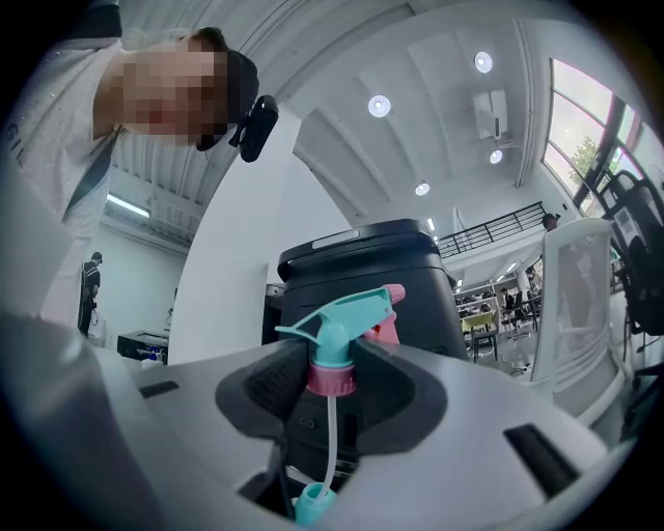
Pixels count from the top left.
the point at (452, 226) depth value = 471.7 centimeters
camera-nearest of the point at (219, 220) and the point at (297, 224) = the point at (219, 220)
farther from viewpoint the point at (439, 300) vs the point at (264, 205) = the point at (264, 205)
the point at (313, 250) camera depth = 40.1 centimeters
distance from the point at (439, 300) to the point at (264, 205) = 62.3 centimeters
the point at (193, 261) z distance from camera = 31.3 centimeters
